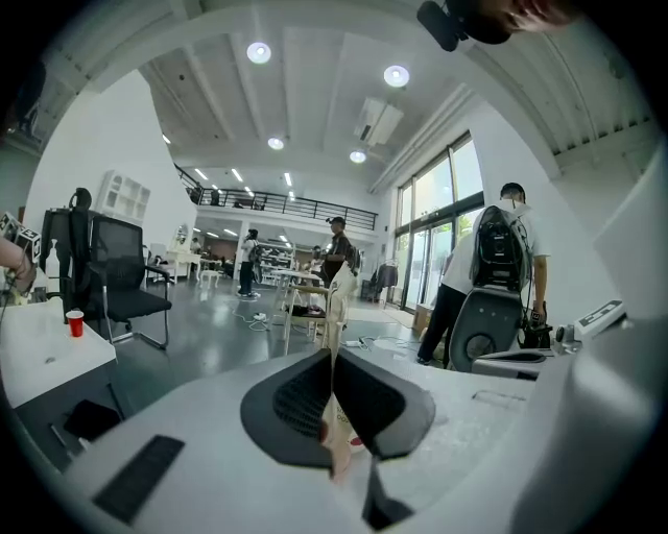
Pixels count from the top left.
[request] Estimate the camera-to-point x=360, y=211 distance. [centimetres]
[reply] approx. 621 centimeters
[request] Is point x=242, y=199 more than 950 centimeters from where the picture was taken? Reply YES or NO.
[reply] NO
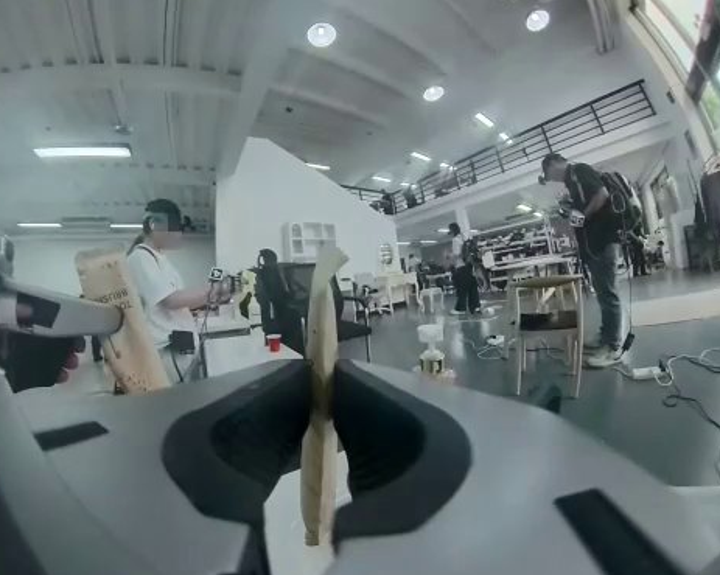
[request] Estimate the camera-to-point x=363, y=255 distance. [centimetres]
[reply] approx. 498 centimeters
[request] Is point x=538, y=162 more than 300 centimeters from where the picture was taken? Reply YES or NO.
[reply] YES
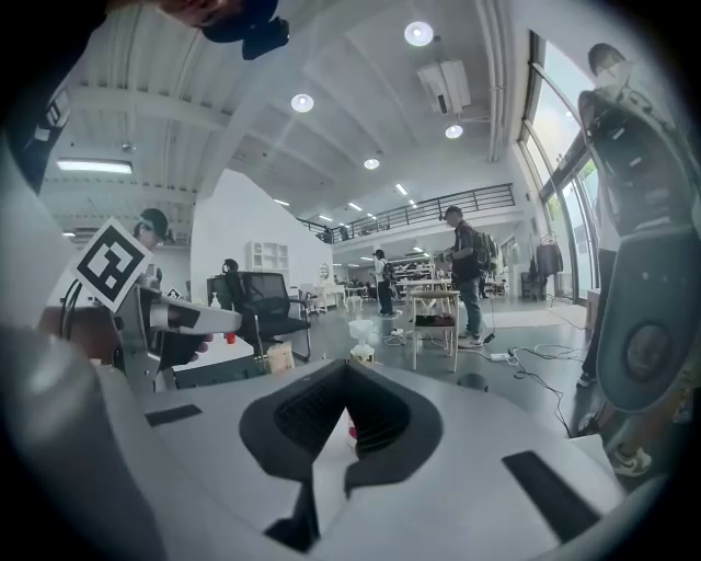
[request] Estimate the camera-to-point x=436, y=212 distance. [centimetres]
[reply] approx. 525 centimeters
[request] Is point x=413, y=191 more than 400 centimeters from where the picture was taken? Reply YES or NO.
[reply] YES
